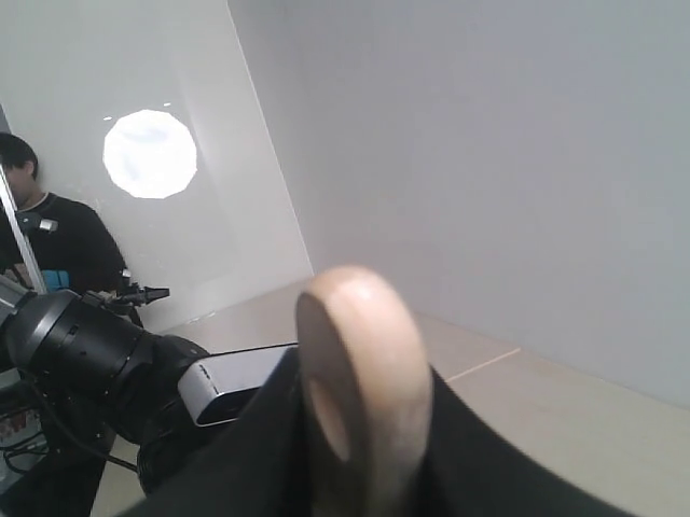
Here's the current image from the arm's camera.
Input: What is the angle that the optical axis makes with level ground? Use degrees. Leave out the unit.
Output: 9
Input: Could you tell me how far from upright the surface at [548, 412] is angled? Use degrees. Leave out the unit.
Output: 90
